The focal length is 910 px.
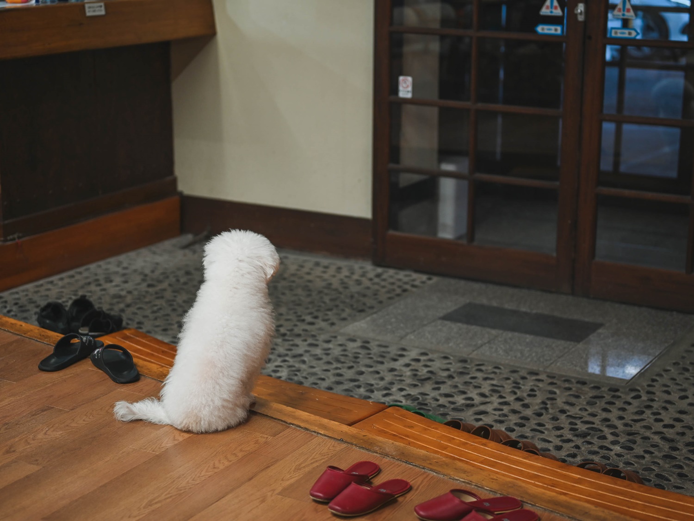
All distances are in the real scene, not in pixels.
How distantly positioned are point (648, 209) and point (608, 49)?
782 mm

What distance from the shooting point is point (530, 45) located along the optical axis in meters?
4.31

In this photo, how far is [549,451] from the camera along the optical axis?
2951mm

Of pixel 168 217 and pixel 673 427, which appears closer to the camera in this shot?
pixel 673 427

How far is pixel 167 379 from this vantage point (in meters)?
2.45

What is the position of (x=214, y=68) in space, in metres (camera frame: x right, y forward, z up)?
(-0.75, 5.18, 1.09)

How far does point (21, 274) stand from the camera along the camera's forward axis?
4490 mm

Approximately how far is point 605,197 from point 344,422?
225cm

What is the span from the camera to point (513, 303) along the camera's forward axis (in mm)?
4345

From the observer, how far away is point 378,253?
16.1ft

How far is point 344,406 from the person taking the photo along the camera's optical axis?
278 cm

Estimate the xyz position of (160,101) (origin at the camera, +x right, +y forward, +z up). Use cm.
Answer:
(-108, 529, 92)

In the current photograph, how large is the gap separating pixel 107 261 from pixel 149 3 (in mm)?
1388

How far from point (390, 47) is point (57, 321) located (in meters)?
2.11

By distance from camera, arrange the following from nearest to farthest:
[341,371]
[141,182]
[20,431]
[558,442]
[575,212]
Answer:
[20,431], [558,442], [341,371], [575,212], [141,182]

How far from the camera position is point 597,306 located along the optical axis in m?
4.31

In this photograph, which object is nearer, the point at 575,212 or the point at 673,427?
the point at 673,427

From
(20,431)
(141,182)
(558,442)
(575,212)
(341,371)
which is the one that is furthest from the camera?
(141,182)

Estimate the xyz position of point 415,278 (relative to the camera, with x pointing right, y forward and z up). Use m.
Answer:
(0.35, 4.74, -0.09)

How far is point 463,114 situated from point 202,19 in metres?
1.59

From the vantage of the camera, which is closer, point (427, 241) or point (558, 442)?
point (558, 442)

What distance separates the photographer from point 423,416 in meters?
2.73

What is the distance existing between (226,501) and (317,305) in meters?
2.24
